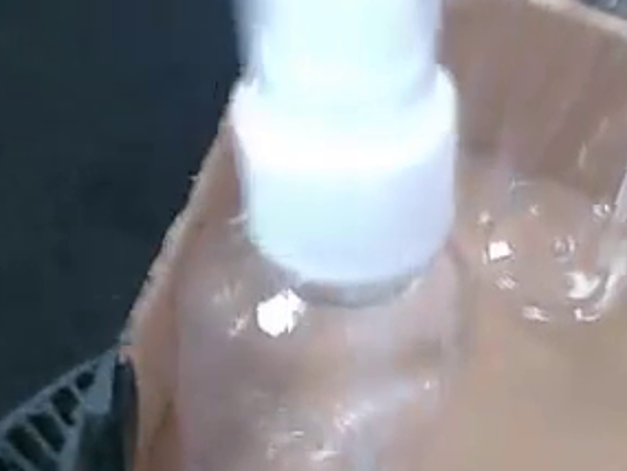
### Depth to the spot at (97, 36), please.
25.2 centimeters

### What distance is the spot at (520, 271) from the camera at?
22.8 centimeters

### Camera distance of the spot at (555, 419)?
21.5 centimeters

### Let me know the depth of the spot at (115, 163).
23.5 centimeters

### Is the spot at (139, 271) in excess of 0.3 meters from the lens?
no

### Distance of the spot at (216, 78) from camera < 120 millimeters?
no

